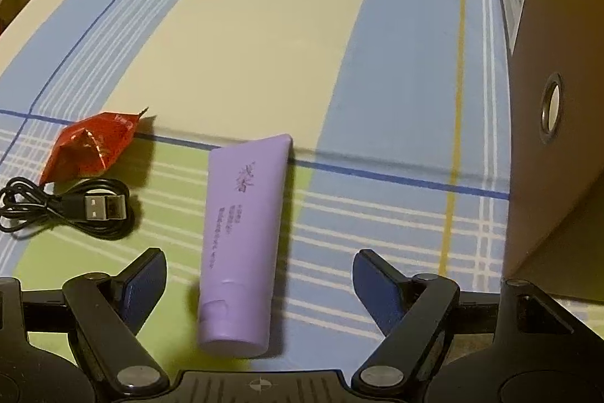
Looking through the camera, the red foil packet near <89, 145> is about 21.4 centimeters away.
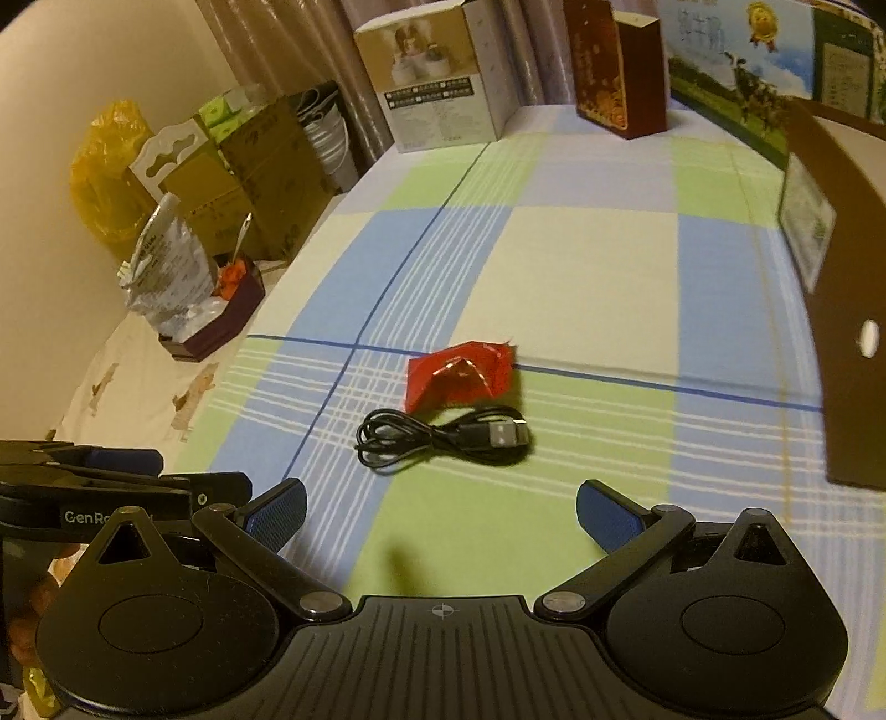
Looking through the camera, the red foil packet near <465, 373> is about 22.5 centimeters away.
